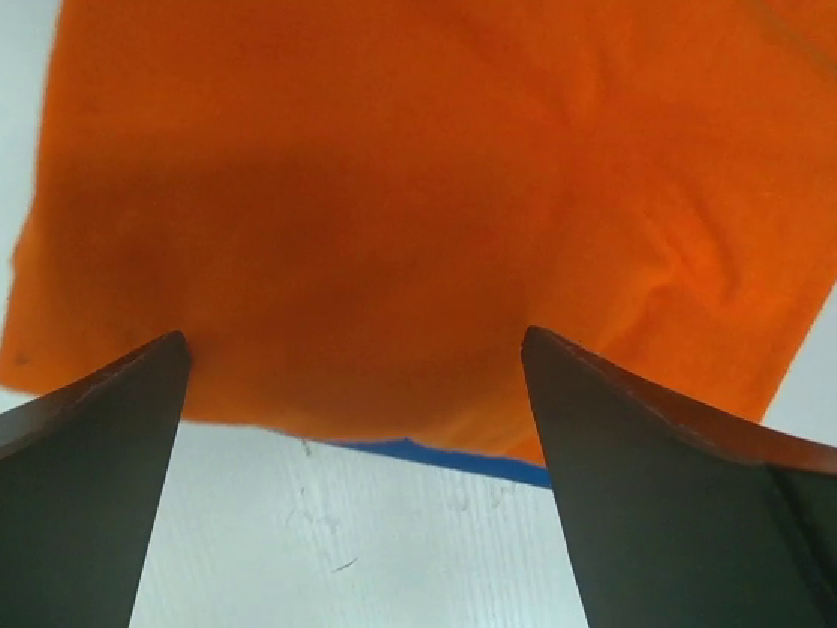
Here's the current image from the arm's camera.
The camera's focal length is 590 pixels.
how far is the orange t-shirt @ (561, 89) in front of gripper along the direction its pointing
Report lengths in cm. 6.8 cm
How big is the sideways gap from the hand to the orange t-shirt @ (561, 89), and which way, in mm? right: 60 mm
